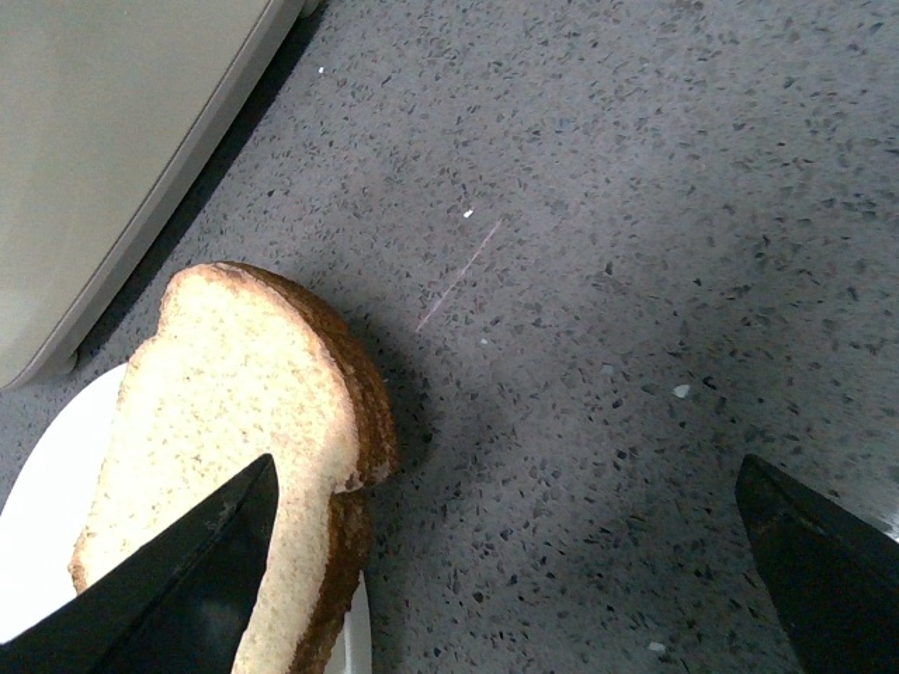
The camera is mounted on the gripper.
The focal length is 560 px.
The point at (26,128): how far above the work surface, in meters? Approx. 0.067 m.
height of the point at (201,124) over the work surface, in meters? Approx. 0.023 m.
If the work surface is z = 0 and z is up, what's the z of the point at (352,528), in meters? Approx. 0.032 m.
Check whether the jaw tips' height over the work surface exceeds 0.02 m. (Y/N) Y.
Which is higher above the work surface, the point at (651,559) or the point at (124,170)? The point at (124,170).
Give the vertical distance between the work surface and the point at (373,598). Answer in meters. Approx. 0.000 m.
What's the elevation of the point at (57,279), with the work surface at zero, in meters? Approx. 0.036 m.
